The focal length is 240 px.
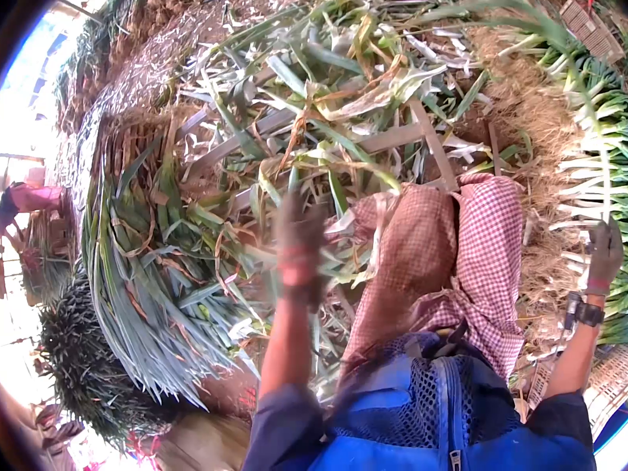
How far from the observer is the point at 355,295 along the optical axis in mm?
708

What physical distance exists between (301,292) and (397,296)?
17.2 centimetres

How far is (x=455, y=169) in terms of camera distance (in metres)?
0.716

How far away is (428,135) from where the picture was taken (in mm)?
475

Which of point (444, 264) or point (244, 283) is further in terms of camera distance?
point (244, 283)

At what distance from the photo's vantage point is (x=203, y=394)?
3.387ft

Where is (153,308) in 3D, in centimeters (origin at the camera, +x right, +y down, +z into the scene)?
(-41.9, 18.4, 49.8)

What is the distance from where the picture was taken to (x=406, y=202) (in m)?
0.445

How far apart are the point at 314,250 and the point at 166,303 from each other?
0.461 metres

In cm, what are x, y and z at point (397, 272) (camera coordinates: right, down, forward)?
(14.8, 6.6, 40.6)

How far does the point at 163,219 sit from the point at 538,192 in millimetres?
1177

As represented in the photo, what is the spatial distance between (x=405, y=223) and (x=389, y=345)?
0.736 feet

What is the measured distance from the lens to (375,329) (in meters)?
0.391

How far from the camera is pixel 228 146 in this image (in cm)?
60.8

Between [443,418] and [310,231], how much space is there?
0.300 m

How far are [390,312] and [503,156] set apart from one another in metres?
0.750

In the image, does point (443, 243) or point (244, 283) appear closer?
point (443, 243)

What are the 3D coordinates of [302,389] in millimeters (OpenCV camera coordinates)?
(-21, 227, 302)

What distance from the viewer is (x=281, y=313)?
339mm

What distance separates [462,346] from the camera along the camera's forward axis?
0.316 meters
